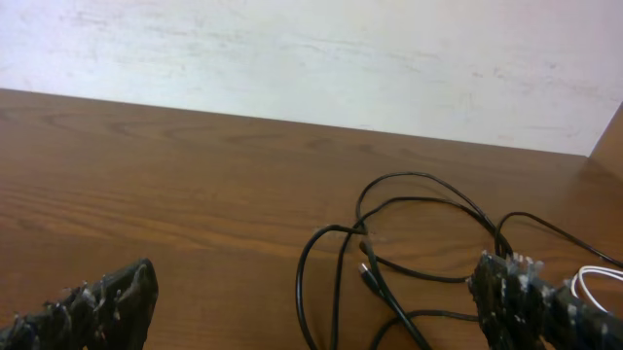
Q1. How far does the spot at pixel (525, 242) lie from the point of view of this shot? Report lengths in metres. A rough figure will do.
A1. 0.38 metres

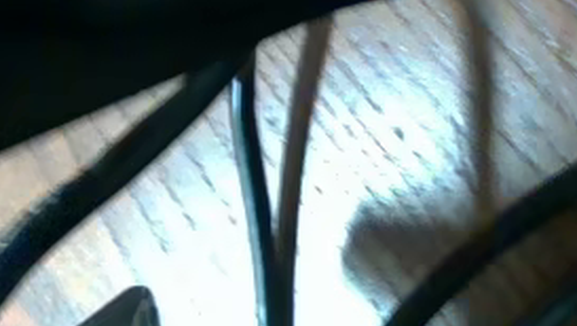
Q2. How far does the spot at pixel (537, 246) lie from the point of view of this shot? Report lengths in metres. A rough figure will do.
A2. 0.10 metres

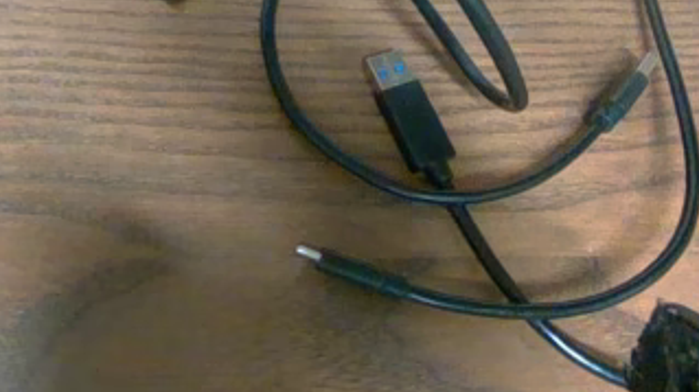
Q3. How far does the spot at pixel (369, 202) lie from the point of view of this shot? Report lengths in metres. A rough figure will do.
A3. 0.22 metres

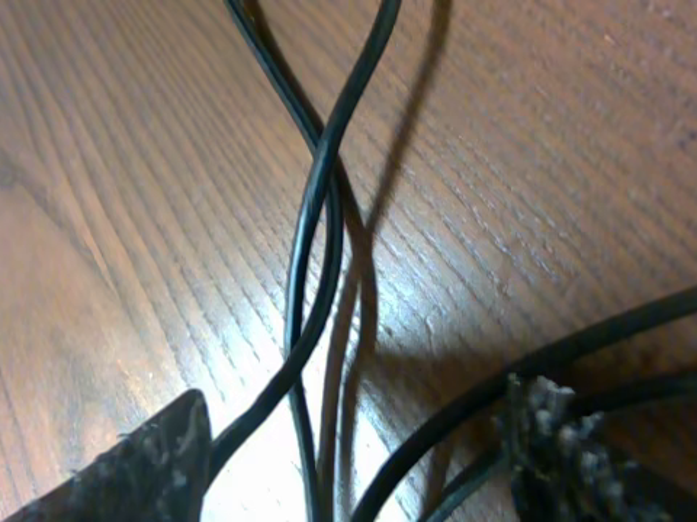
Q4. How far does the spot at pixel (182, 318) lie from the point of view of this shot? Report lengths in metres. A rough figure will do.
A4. 0.15 metres

